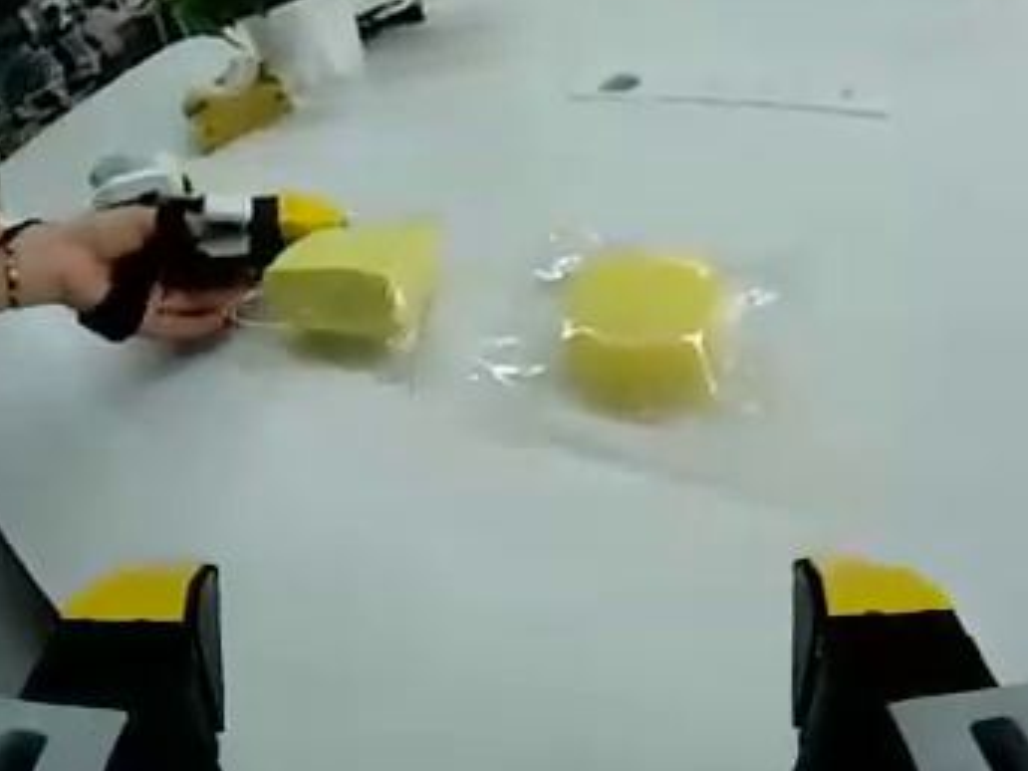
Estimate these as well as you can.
- Judging by the image, how wide do you think the yellow silicone block near (638, 312) is?
- approximately 7.2 cm
